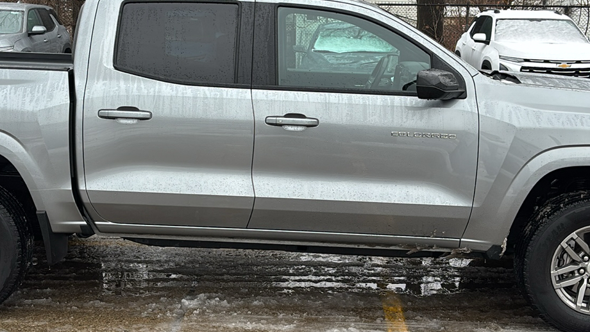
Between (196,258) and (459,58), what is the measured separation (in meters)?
2.51

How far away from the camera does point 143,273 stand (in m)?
5.27

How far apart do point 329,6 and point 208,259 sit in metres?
2.25

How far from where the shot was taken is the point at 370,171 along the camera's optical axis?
413cm

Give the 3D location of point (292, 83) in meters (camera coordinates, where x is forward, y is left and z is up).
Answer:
(4.16, 0.02, 0.46)

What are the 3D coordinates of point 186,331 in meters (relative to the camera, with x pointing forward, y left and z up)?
(4.29, 0.61, -0.93)

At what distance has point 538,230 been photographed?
4.20 metres

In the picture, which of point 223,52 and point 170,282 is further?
point 170,282

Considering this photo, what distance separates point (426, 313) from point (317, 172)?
1.21m

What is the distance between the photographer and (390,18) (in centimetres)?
426

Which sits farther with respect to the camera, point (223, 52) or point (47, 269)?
point (47, 269)

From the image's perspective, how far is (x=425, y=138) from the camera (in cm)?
409

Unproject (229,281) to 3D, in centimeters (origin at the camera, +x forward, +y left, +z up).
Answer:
(510, 44, -78)

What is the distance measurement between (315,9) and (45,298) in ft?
8.10

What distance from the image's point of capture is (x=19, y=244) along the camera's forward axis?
4281mm

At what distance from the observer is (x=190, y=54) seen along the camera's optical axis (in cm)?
423

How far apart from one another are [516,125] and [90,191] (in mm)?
2375

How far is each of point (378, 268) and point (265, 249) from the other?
52.6 inches

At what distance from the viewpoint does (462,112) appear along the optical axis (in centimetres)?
409

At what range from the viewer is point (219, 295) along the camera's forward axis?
4844 millimetres
